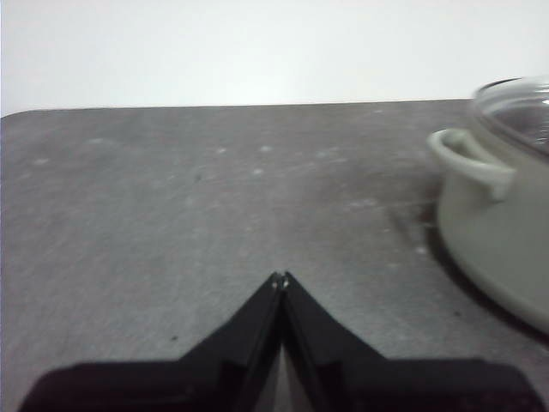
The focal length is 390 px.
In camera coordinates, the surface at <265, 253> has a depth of 36.9 cm.
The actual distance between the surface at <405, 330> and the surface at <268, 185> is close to 24.2 cm.
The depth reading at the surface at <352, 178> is 49.6 cm.
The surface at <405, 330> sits 29.7 cm from the camera.
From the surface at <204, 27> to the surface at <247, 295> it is 51.1 cm.
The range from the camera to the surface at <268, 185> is 47.7 cm.
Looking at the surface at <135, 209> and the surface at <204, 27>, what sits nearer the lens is the surface at <135, 209>.
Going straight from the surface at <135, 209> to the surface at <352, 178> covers 26.1 cm.
